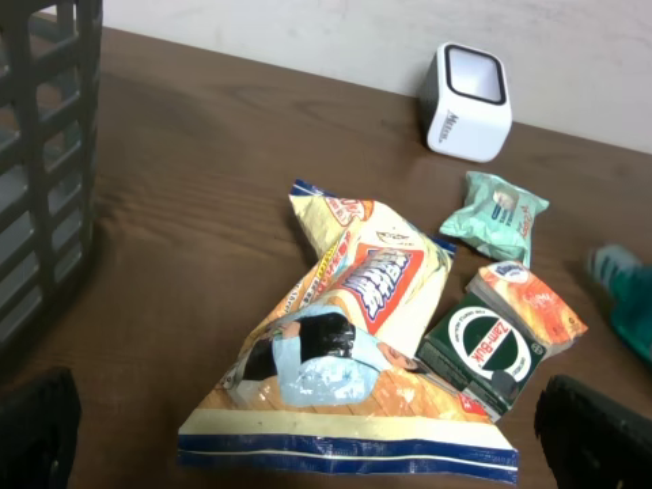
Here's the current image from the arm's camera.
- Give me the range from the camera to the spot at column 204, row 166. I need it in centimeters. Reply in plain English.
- It's about 37.6 cm away.
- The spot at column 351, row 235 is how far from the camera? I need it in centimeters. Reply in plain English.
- Maybe 26.8 cm.
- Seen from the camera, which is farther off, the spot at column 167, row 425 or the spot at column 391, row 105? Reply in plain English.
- That would be the spot at column 391, row 105.
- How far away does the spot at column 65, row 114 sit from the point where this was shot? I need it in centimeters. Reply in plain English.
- Maybe 16.6 cm.
